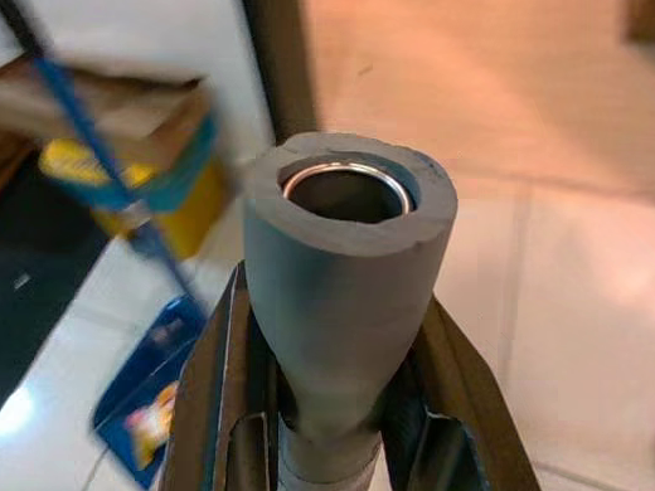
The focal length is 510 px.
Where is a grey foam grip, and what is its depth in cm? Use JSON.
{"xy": [341, 287], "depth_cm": 6.0}
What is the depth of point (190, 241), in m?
1.041
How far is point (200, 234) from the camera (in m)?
1.066
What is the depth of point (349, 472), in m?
0.093
